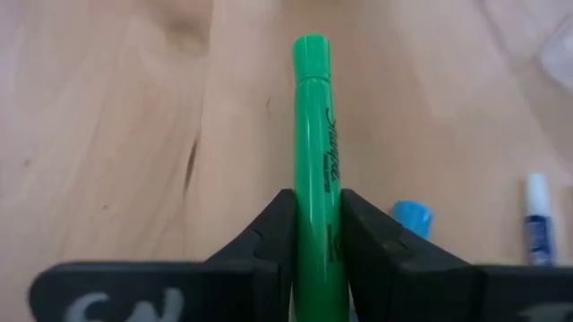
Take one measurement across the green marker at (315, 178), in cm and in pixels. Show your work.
True size ≈ 1.5 cm
Opposite edges: (294, 179), (339, 177)
Size in the image = √((339 - 294)² + (179 - 177)²) = 45 px
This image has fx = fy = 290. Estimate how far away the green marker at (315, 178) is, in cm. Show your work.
Distance = focal length · true size / size in the image = 290 · 1.5 / 45 = 9.7 cm
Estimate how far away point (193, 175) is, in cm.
13.3
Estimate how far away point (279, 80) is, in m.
0.173
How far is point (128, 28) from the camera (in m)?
0.163
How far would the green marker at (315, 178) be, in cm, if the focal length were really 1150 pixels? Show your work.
Distance = focal length · true size / size in the image = 1150 · 1.5 / 45 = 38.3 cm
